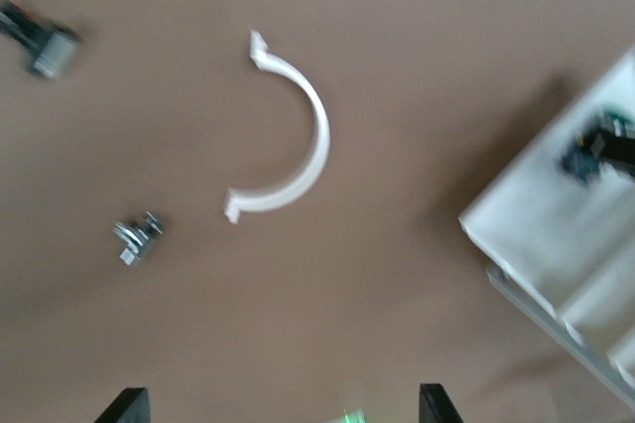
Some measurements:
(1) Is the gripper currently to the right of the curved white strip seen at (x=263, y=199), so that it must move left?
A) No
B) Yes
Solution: B
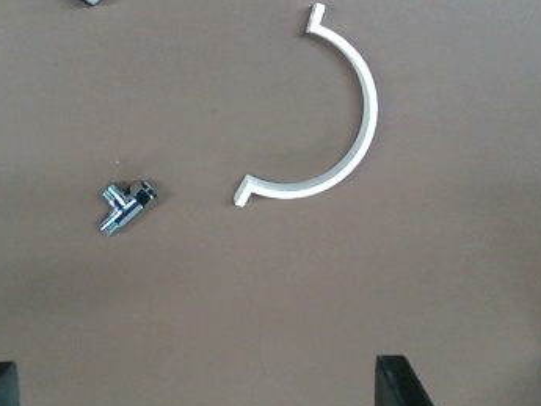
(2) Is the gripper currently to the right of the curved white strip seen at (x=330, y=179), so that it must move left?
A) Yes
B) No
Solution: B
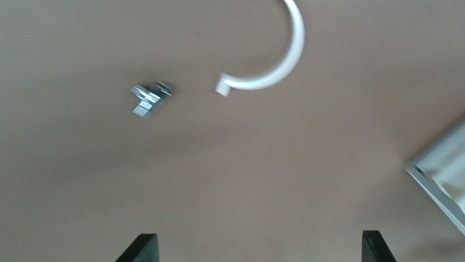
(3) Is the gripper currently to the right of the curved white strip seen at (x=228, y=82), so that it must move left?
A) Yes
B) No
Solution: A
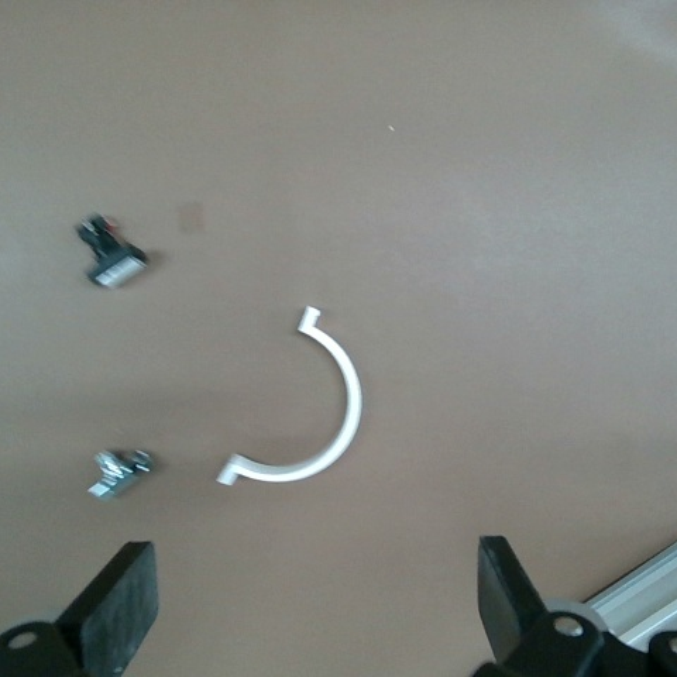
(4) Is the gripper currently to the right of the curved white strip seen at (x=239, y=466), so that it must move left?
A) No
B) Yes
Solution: B
